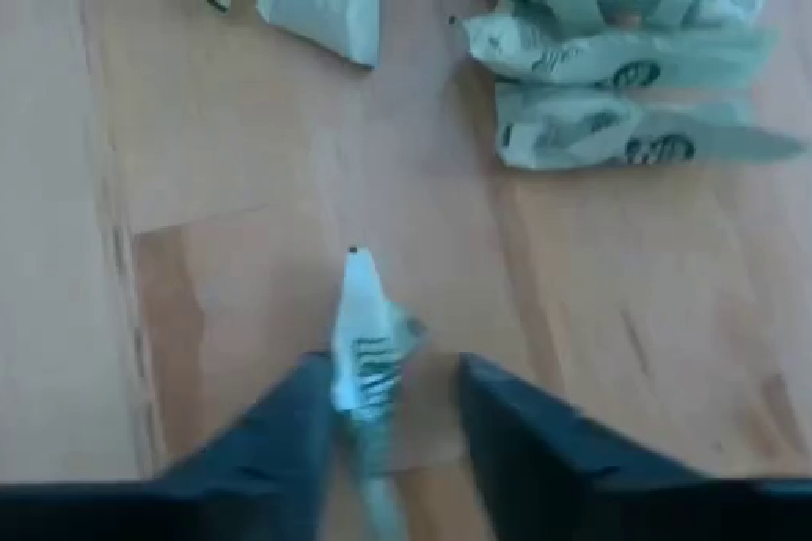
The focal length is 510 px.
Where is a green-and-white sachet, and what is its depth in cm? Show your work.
Position in the image: (715, 57)
Edge pixels: (470, 41), (761, 65)
Apparent span = sqrt((761 - 470)^2 + (65 - 41)^2) = 292 px
Actual span ≈ 5.8 cm
Distance from the camera = focal length * actual span / apparent span = 510 * 5.8 / 292 = 10.1 cm
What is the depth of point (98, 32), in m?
0.119
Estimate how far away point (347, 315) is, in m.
0.096
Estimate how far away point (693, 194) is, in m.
0.105
